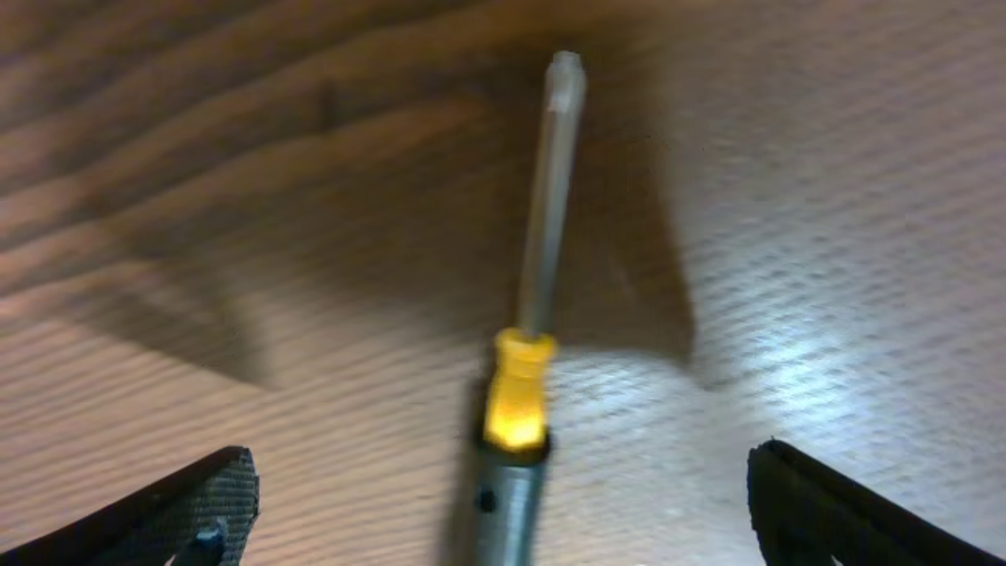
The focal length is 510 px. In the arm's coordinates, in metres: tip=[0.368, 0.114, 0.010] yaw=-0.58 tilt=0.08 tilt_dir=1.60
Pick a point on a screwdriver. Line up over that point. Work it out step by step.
Screwdriver: pixel (511, 439)
Spot straight below the gripper: (506, 408)
Offset right in the image: about 0.002 m
Offset up in the image: about -0.008 m
Image right, in the arm's axes = (cos(yaw), sin(yaw)) = (cos(-0.58), sin(-0.58)) = (0.836, -0.548)
Image up, in the arm's axes = (-sin(yaw), cos(yaw)) = (0.548, 0.836)
Move = offset right * image right + offset up * image up = 0.002 * (0.836, -0.548) + (-0.008) * (0.548, 0.836) = (-0.003, -0.008) m
Target = tip + move = (0.368, 0.114) + (-0.003, -0.008) = (0.365, 0.106) m
Distance to move = sqrt((-0.003)^2 + (-0.008)^2) = 0.009 m
Lined up already (within 0.02 m)? 0.009 < 0.02, so yes
